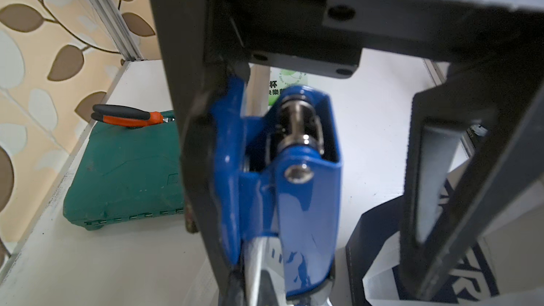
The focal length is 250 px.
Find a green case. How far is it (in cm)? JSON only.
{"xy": [125, 185], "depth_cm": 36.6}
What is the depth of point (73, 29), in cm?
54.1
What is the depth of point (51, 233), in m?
0.402
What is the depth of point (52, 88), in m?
0.489
